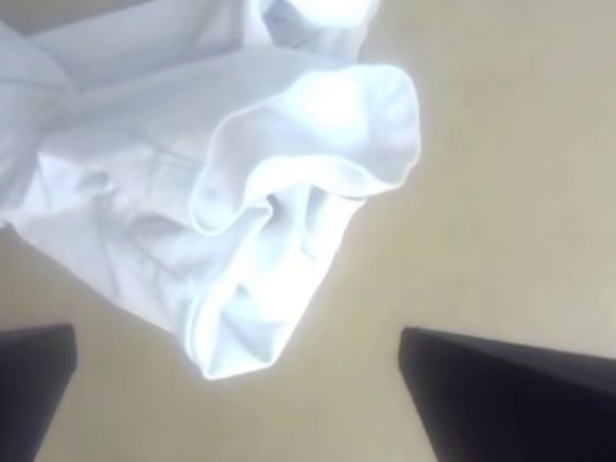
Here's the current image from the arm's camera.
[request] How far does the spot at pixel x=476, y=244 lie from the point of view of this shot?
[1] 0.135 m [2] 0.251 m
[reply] 2
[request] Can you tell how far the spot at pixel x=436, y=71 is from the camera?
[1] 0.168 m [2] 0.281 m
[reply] 2
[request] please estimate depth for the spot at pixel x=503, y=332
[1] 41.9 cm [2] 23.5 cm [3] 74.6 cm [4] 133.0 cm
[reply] 2
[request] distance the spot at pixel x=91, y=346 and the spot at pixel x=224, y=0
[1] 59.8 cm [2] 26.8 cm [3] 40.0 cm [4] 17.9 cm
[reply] 2
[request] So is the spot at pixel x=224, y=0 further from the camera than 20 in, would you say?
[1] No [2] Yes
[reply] 1
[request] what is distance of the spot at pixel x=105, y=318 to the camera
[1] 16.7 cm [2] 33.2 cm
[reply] 2
